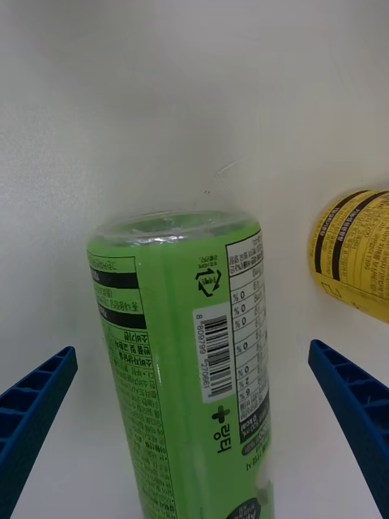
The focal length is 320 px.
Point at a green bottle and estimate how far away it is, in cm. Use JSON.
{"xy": [186, 356], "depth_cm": 9.8}
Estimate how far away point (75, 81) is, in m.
0.126
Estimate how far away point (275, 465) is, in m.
0.211
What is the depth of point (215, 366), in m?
0.101
